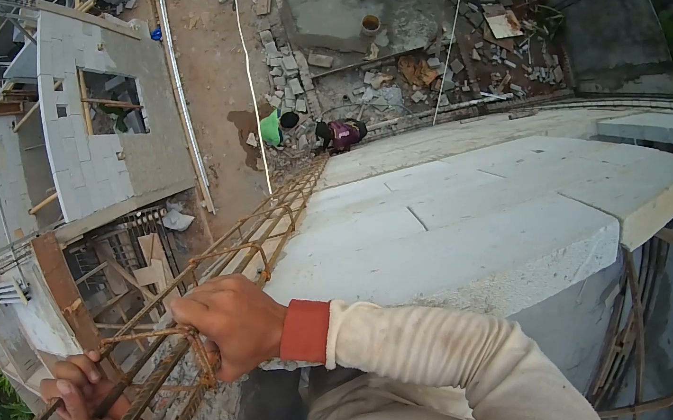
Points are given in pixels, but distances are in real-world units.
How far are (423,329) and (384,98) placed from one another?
17.413 feet

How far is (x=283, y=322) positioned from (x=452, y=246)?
0.909ft

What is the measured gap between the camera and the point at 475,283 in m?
0.315

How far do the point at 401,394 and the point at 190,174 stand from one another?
5.480 m

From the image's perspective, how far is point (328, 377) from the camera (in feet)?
1.776

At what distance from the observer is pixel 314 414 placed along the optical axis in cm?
48.7

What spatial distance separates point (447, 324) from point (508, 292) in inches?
4.70

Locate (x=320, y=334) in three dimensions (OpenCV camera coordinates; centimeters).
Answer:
(-1.4, 12.4, 27.2)

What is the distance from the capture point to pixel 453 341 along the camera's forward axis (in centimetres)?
25.7

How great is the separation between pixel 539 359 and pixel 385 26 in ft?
19.221

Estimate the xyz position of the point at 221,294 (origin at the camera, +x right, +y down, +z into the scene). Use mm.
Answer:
(-106, 80, 250)

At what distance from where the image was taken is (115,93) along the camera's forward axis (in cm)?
461.6

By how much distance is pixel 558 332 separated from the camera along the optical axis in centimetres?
161.3

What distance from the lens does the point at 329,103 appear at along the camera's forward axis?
5.095m

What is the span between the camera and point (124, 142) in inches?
135.14

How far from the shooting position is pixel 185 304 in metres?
0.231

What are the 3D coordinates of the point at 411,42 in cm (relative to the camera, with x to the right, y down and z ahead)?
(144.6, -302.7, 457.3)
